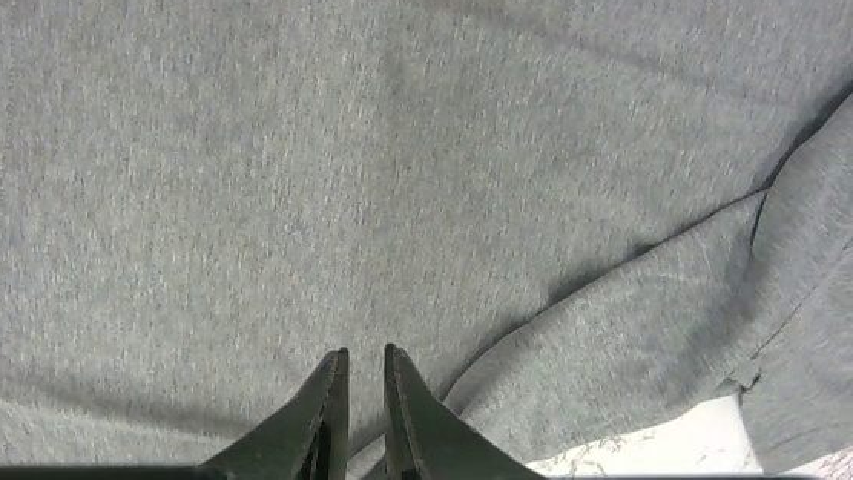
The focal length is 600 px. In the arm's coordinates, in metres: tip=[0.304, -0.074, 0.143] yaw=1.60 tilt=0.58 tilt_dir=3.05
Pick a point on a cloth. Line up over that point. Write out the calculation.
Cloth: pixel (537, 154)
Where the gripper would land: (344, 241)
Offset right in the picture ≈ 0.086 m
Offset up in the picture ≈ 0.039 m
Picture right, in the arm's axes = (cos(yaw), sin(yaw)) = (cos(1.60), sin(1.60)) = (-0.029, 1.000)
Picture up, in the arm's axes = (-sin(yaw), cos(yaw)) = (-1.000, -0.029)
Move = offset right × picture right + offset up × picture up = 0.086 × (-0.029, 1.000) + 0.039 × (-1.000, -0.029) = (-0.041, 0.085) m
Target = tip + move = (0.304, -0.074) + (-0.041, 0.085) = (0.263, 0.011) m
Distance to move = √((-0.041)² + 0.085²) = 0.094 m
Lined up before moving (within 0.02 m)? 0.094 ≥ 0.02, so no
